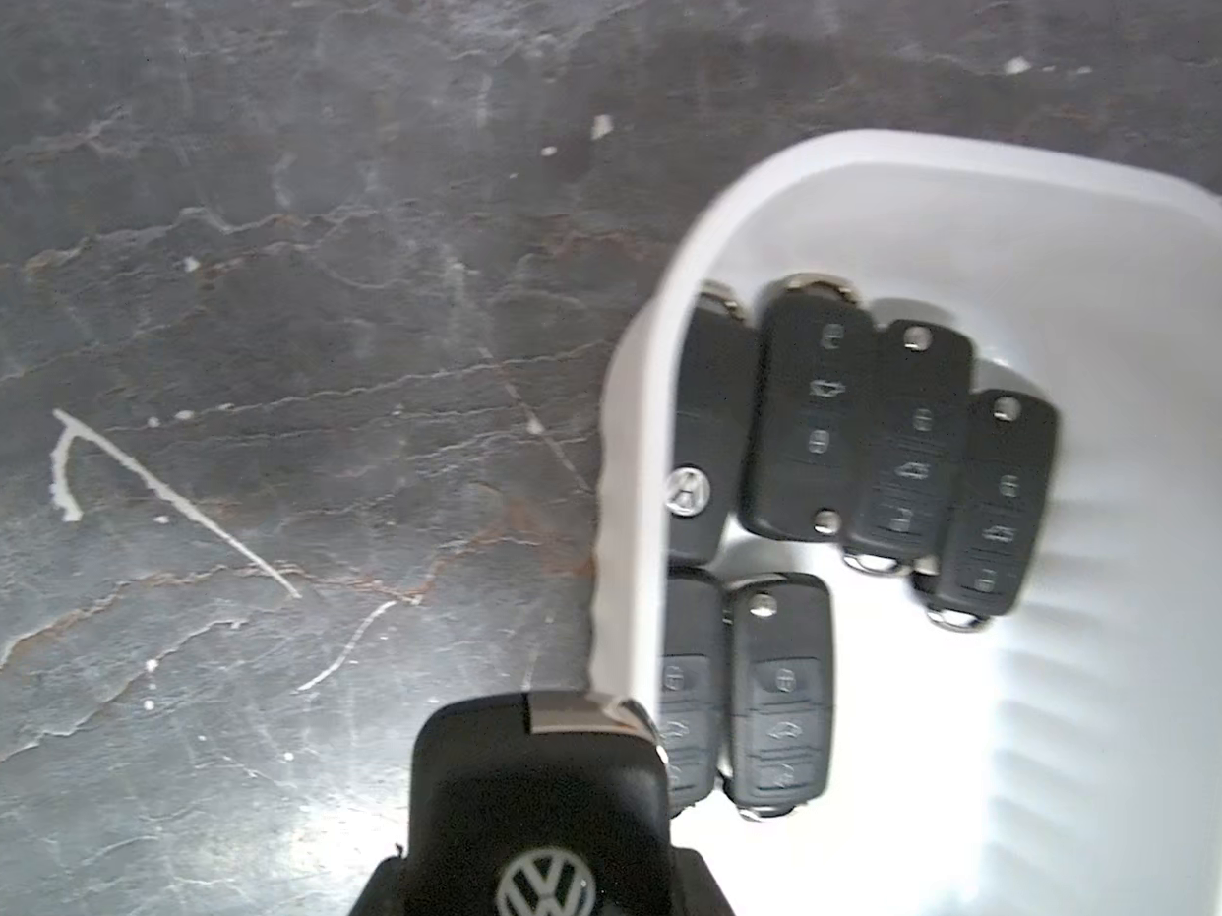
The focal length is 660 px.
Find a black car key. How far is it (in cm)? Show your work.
Position in the image: (780, 607)
Opposite edges: (779, 814), (781, 575)
Size in the image = √((781 − 779)² + (814 − 575)²) = 239 px
True size ≈ 6.6 cm
Distance from the camera = focal length × true size / size in the image = 660 × 6.6 / 239 = 18.2 cm
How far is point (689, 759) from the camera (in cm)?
18.3
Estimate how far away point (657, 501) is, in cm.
12.3
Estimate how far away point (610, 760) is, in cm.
7.9
